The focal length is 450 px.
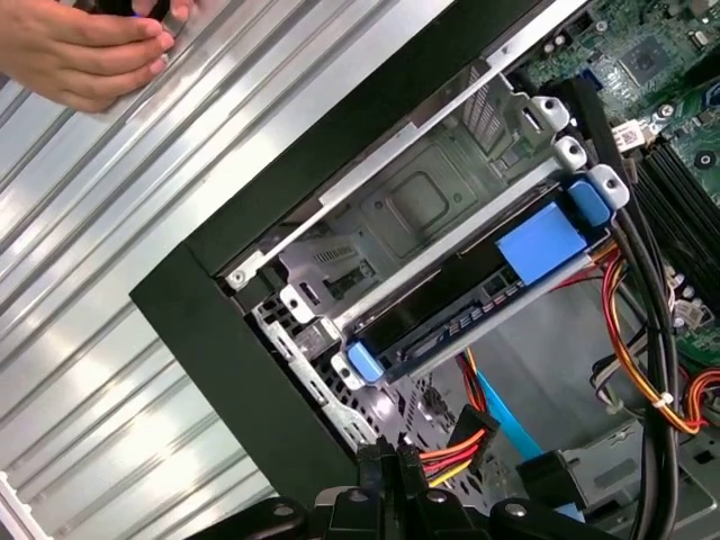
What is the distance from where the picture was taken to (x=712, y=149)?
0.273 meters

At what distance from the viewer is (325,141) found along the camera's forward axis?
15.9 cm

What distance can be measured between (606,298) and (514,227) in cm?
10.2

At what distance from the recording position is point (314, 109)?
0.332m

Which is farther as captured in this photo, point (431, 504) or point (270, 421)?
point (270, 421)

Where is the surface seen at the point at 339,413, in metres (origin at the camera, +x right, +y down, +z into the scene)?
(-0.008, 0.055, 0.178)

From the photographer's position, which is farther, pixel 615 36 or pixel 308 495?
pixel 615 36

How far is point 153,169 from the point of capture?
36.4 cm

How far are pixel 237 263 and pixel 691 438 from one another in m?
0.286

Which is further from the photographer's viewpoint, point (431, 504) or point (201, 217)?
point (201, 217)

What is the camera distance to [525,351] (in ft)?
1.072

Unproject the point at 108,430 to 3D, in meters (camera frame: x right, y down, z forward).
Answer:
(-0.232, 0.143, 0.406)

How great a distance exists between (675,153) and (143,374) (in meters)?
0.436

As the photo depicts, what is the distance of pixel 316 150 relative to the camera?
16.0cm

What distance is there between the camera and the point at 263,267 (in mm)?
175

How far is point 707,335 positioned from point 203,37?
0.419 m

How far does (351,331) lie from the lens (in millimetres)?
188

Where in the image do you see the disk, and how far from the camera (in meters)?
(473, 309), 0.178 meters
